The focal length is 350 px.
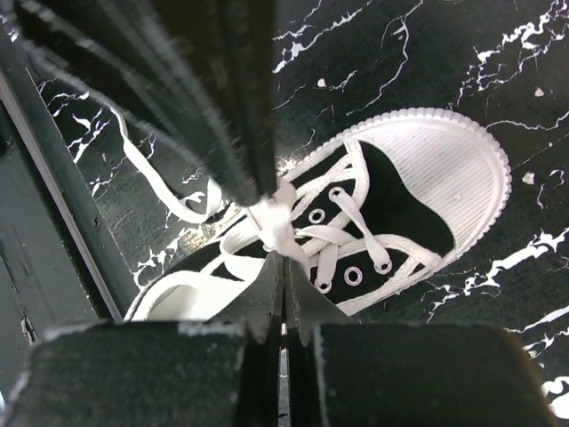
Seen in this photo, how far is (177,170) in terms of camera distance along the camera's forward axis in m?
0.258

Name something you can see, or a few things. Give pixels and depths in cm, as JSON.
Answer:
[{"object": "shoe", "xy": [427, 178], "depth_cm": 17.0}]

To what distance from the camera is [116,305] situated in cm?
28.1

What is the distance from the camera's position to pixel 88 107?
0.285m

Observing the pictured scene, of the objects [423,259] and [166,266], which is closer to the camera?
[423,259]

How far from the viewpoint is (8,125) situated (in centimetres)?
30.9

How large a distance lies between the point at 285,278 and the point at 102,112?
0.248 meters

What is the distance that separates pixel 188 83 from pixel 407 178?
128mm

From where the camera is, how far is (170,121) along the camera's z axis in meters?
0.105

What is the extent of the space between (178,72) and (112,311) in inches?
10.25

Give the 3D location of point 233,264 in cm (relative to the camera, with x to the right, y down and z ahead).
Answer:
(-2.5, 2.2, 15.9)

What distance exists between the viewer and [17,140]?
0.305 meters

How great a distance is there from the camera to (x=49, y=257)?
28.7 cm

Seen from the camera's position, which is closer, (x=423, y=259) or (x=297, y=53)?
(x=423, y=259)

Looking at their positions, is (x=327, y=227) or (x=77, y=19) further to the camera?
(x=327, y=227)

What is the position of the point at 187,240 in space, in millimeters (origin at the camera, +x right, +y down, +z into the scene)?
(-73, 17, 253)

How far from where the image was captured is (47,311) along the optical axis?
283 mm

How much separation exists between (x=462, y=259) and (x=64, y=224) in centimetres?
30.7
